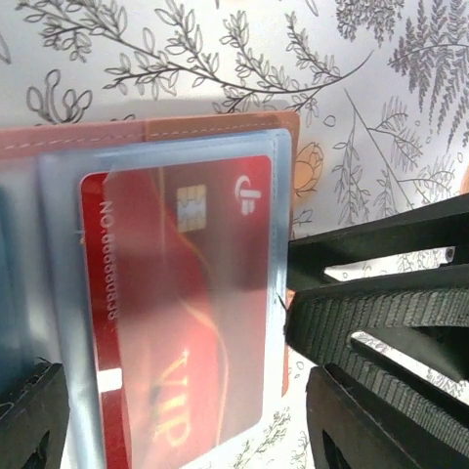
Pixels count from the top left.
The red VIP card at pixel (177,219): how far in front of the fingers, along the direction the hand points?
0.02 m
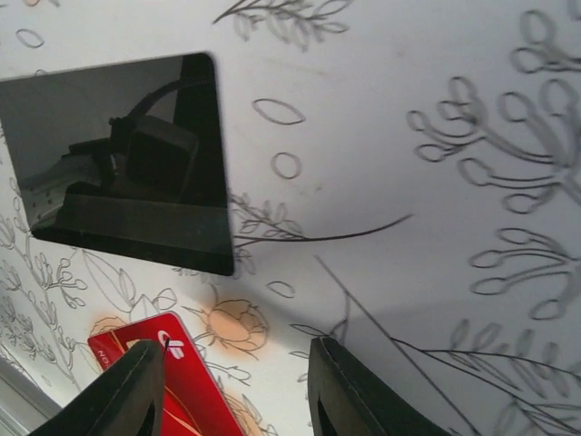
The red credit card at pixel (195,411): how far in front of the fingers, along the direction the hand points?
0.02 m
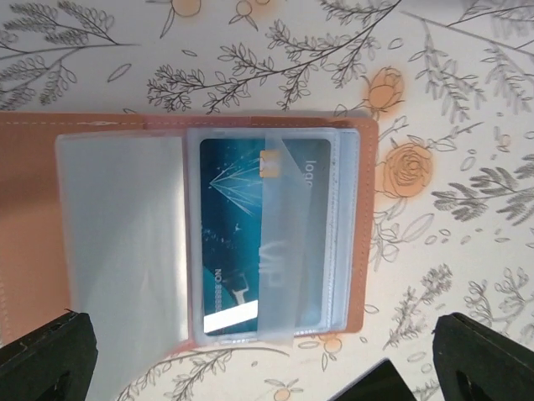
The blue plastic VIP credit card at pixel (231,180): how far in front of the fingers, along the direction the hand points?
0.06 m
